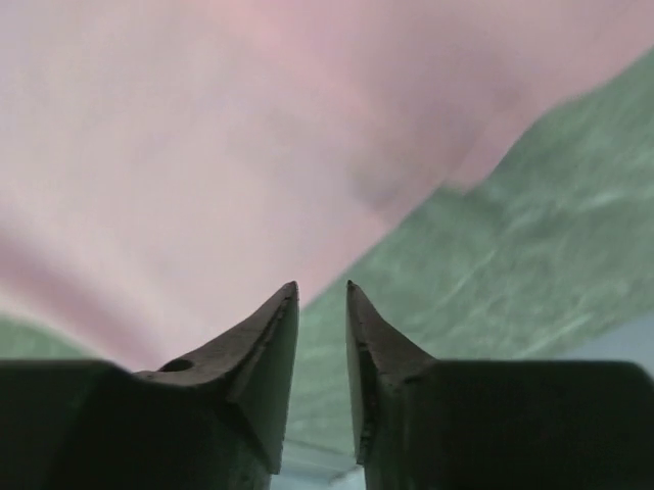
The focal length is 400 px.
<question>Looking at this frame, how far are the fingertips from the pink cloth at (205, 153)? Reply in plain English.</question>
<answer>Approximately 3.4 in.</answer>
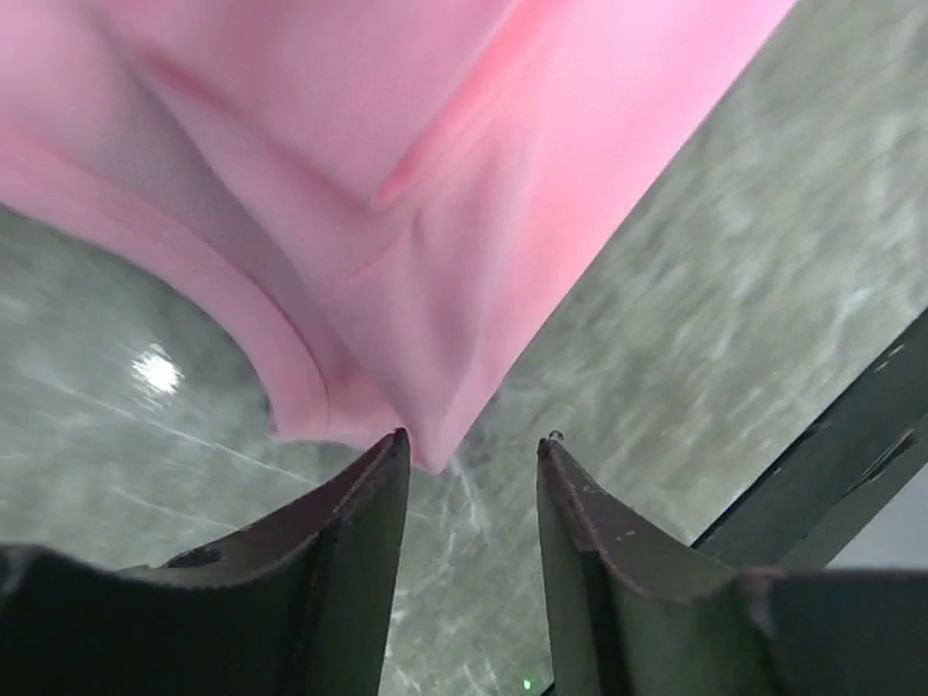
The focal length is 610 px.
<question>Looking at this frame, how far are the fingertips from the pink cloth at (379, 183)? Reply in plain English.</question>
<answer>Approximately 2.6 in.</answer>
